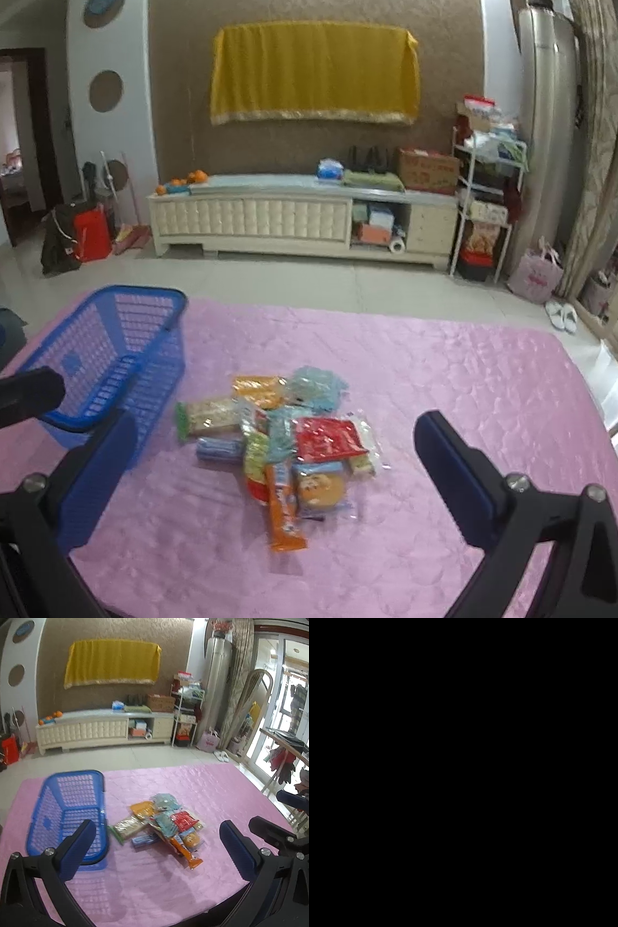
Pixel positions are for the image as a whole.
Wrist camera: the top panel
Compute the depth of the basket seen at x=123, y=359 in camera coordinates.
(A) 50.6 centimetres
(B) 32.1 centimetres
(A)

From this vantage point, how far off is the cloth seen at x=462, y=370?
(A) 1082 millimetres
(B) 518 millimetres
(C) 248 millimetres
(B)

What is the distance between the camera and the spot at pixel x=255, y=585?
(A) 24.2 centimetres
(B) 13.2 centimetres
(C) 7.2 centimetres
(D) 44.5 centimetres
(A)

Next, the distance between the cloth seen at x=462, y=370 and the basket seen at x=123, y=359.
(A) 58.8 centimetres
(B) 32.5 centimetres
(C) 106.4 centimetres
(A)

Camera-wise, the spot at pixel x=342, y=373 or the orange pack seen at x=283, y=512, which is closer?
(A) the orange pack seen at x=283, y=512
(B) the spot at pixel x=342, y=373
(A)

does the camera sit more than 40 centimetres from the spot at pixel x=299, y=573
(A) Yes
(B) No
(B)

